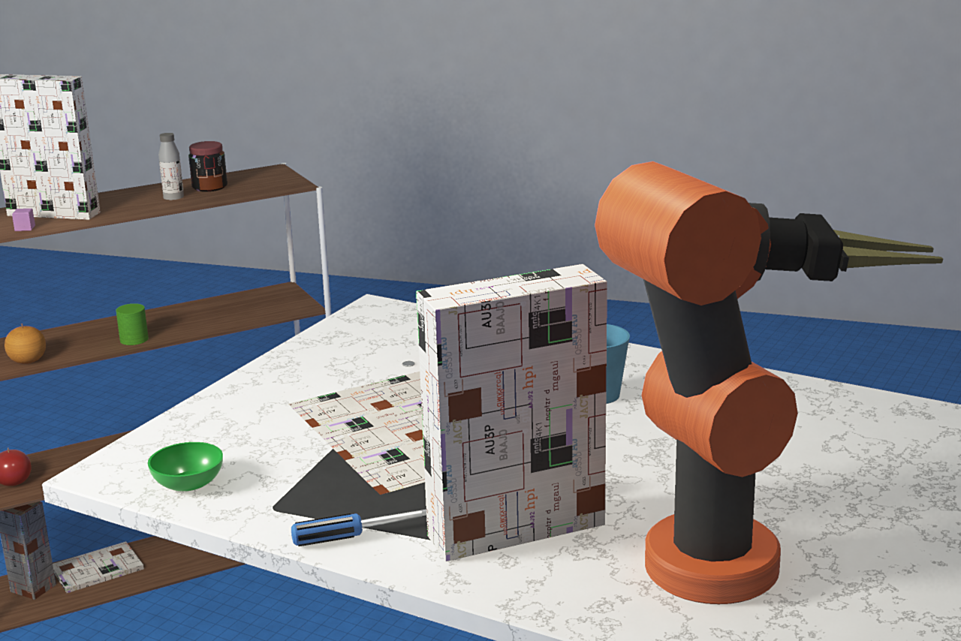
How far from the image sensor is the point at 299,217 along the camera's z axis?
5068 millimetres

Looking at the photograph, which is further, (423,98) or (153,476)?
(423,98)

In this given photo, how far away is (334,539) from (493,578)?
19.4 cm

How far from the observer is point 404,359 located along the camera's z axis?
2056 millimetres

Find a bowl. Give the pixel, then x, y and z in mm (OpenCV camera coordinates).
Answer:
(185, 465), at (-366, 181, 1746)

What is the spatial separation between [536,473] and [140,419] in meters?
2.707

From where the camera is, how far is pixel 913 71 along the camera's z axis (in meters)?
4.234

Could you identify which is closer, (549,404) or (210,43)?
(549,404)

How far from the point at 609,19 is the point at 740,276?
327.6 cm

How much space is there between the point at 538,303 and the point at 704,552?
0.311m

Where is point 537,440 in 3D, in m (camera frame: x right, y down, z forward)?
(0.062, 0.130, 1.525)

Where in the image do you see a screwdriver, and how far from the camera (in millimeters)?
(341, 527), 1573 millimeters

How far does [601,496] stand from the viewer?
1.583 meters

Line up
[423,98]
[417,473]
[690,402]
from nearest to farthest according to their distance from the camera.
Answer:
1. [690,402]
2. [417,473]
3. [423,98]

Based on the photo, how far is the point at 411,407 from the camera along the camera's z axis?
1898 mm

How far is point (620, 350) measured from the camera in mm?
1865

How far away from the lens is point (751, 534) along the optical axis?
58.07 inches

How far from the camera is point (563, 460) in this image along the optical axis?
1.547m

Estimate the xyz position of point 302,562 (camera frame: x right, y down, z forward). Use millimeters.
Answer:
(-196, 267, 1550)
